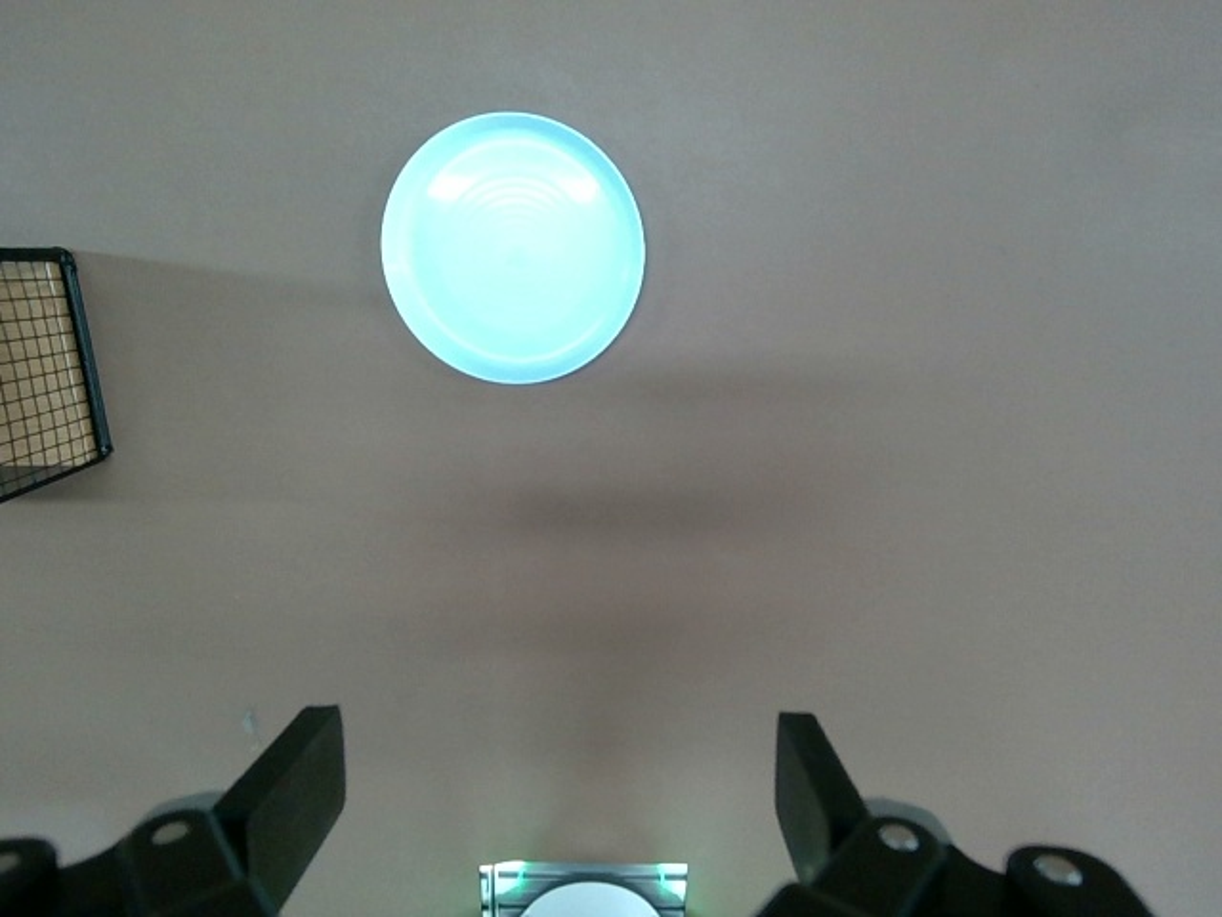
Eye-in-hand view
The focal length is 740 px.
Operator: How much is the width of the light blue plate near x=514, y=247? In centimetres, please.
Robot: Around 18.6 centimeters.
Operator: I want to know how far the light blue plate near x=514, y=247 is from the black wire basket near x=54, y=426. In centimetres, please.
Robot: Around 37.0 centimeters.
